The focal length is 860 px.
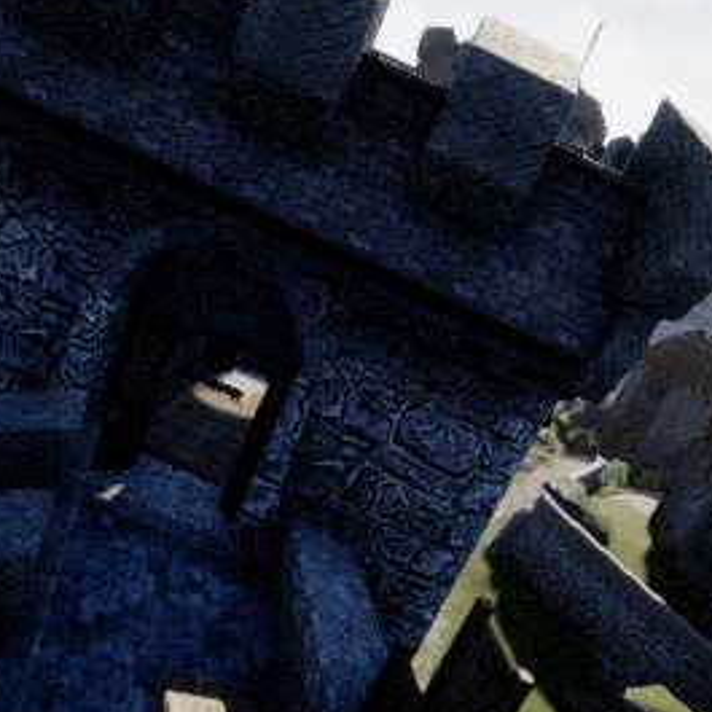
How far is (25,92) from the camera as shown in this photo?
11.6 meters

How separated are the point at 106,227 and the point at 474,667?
8280 millimetres

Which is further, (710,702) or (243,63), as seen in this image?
(710,702)

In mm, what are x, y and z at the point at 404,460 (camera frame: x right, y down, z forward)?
(713, 1604, 12622)

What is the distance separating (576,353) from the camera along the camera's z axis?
11.6 meters

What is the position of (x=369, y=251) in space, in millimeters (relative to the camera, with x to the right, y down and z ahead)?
(171, -1251, 11662)

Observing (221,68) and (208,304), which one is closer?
(221,68)

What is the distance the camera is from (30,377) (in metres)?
12.8

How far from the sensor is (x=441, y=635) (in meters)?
34.1

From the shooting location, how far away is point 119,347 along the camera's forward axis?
45.5 feet

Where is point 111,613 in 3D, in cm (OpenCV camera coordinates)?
(-303, 321, 1019)

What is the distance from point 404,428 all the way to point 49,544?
537 centimetres

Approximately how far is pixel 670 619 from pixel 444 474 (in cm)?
2510

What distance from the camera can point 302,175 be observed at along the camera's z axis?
456 inches

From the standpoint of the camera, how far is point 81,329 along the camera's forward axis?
12449 millimetres

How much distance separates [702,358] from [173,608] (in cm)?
5664

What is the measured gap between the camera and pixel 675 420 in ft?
197

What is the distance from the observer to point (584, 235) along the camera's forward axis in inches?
450

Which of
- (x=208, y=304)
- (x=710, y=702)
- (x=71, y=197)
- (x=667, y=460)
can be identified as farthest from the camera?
(x=667, y=460)

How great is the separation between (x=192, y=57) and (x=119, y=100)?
1.06 meters

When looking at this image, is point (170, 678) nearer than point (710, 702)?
Yes

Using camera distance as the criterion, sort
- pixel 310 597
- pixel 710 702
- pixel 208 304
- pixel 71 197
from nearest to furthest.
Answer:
pixel 310 597
pixel 71 197
pixel 208 304
pixel 710 702

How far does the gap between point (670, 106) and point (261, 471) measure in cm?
709
